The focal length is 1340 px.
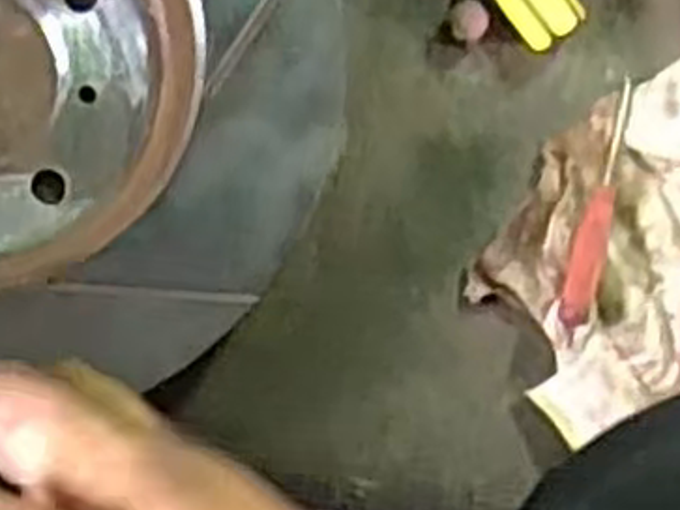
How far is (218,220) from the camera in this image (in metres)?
0.451

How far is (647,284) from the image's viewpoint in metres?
0.512

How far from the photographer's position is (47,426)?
0.831 ft

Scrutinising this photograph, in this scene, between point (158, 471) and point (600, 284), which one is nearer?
point (158, 471)

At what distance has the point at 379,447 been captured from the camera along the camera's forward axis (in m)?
0.502

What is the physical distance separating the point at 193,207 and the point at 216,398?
0.264 ft

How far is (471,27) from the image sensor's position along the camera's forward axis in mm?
514

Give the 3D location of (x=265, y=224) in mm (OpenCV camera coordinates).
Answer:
(-25, -10, 453)

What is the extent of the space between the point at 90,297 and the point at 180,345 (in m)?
0.034

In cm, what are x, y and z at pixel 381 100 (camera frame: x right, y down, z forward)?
(1.5, -5.8, 51.6)

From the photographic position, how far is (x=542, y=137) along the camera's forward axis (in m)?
0.522

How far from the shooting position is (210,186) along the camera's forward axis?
1.488ft

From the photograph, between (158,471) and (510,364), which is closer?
(158,471)

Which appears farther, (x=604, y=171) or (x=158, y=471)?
(x=604, y=171)

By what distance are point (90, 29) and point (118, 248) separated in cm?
9.1

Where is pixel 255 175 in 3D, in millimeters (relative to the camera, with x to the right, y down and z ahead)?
(-29, -27, 456)

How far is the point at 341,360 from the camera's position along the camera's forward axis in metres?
0.503

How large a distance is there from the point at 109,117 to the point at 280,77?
0.069 m

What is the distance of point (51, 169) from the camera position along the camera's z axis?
0.482 metres

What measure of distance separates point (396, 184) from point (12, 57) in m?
0.149

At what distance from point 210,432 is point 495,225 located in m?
0.132
